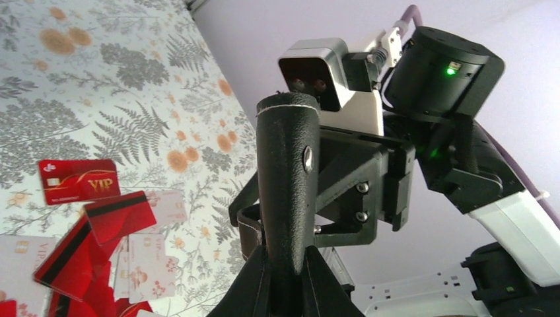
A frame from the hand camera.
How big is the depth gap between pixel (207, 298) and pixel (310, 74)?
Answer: by 25.7 cm
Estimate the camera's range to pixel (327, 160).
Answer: It's about 19.3 cm away.
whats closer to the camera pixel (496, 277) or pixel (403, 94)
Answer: pixel (403, 94)
